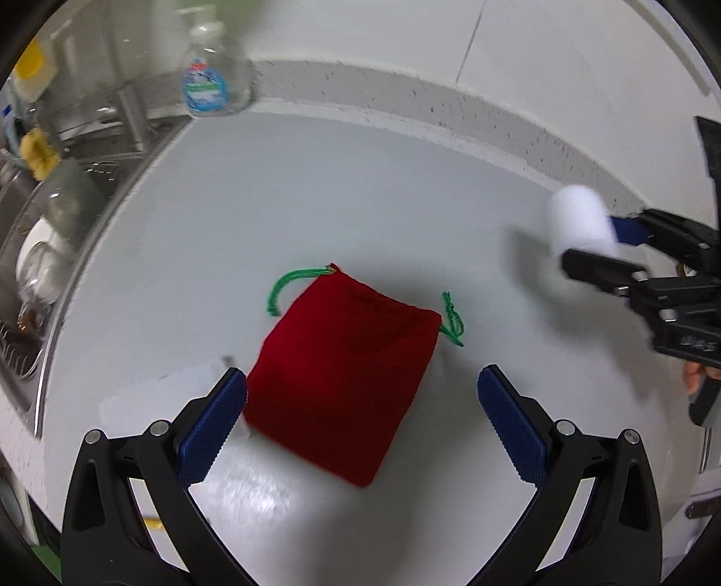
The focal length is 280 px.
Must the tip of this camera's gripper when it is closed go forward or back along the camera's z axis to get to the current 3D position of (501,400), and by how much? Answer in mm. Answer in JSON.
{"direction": "back", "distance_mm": 47}

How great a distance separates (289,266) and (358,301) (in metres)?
0.052

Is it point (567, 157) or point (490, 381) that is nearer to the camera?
point (490, 381)

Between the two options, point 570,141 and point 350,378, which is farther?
point 570,141

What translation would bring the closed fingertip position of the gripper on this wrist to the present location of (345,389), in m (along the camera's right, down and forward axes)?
(-0.007, 0.016, 0.008)

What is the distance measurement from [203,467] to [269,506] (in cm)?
8.2

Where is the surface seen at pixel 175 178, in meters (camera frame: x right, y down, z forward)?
(-0.174, -0.106, 0.202)

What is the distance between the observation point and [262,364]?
143 mm

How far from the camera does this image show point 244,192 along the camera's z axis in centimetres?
20.1

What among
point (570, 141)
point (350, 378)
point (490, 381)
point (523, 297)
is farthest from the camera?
point (570, 141)

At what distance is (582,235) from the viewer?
0.349 ft

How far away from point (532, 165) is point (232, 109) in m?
0.378

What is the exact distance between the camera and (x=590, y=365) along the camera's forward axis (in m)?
0.175

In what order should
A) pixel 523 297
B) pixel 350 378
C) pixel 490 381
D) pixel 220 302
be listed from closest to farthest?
pixel 490 381, pixel 350 378, pixel 220 302, pixel 523 297

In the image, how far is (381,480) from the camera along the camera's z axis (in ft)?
0.422

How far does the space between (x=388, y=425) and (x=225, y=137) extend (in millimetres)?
297

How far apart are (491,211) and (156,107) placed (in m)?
0.478

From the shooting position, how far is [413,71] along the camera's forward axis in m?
0.227

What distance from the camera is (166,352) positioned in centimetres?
14.1

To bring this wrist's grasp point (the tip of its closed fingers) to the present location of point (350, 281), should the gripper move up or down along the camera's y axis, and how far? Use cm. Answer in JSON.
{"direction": "up", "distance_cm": 4.1}

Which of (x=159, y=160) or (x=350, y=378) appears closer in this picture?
(x=350, y=378)

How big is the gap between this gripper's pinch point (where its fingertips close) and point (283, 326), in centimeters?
5.0

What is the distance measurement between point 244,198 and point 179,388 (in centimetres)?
14.9

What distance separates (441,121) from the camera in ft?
0.885

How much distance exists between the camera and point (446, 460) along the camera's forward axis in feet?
0.450

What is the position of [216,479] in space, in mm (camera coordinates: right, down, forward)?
(-81, 106, 115)

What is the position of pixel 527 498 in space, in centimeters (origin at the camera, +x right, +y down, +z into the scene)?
(11.7, 14.5, 12.6)
